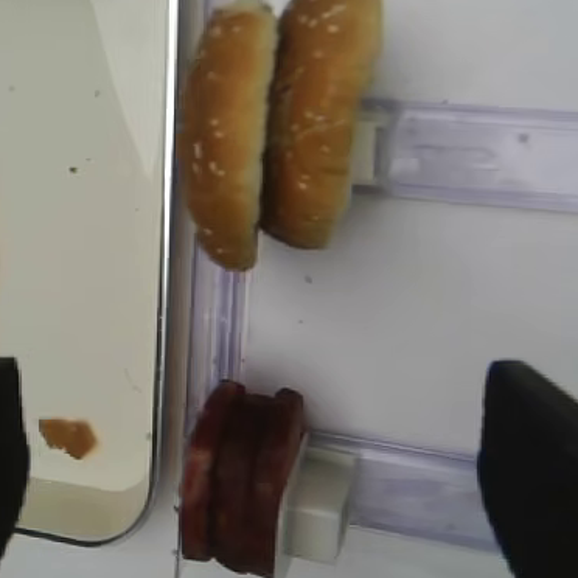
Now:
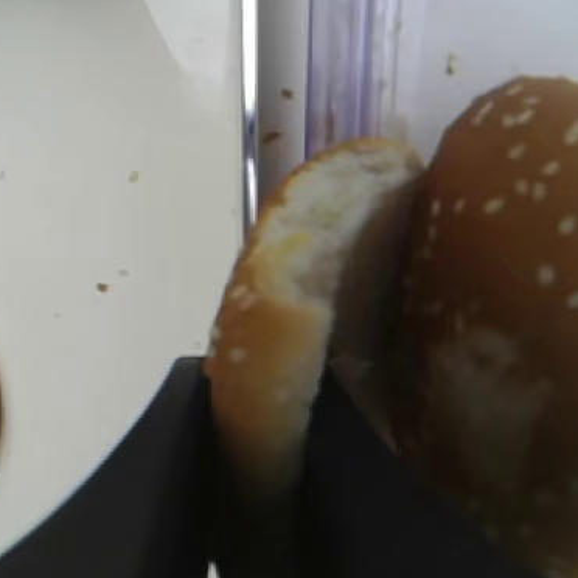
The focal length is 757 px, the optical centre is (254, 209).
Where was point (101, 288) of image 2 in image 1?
[72, 170]
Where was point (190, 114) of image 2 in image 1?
[138, 47]
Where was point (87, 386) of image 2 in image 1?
[52, 246]
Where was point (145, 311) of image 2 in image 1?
[98, 186]
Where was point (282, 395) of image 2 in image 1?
moved
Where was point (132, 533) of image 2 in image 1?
on the gripper
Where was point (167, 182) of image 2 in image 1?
[120, 93]
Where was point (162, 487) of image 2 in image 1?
on the gripper
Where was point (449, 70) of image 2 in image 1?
hidden
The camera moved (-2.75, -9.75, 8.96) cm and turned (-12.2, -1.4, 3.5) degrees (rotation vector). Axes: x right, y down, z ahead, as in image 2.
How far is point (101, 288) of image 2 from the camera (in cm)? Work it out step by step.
In image 1: (72, 170)
Lens distortion: small
Corrected for the turn = (72, 170) rotated by (12.2, 1.4, -3.5) degrees = (79, 16)
Disparity in y = 16 − 288 = -272 px
Pixels from centre = 16 − 209 = -193 px
Depth = (focal length × move down − pixels from centre × move ahead) / disparity = (757 × (-9.75) − (-193) × 8.96) / (-272) = (-7380.75 − (-1729.28)) / (-272) = -5651.47 / (-272) = 20.8 cm
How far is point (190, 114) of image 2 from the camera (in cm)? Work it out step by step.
In image 1: (138, 47)
Lens distortion: small
Corrected for the turn = (138, 47) rotated by (12.2, 1.4, -3.5) degrees = (134, -124)
Disparity in y = -124 − 114 = -238 px
Pixels from centre = -124 − 209 = -333 px
Depth = (focal length × move down − pixels from centre × move ahead) / disparity = (757 × (-9.75) − (-333) × 8.96) / (-238) = (-7380.75 − (-2983.68)) / (-238) = -4397.07 / (-238) = 18.5 cm
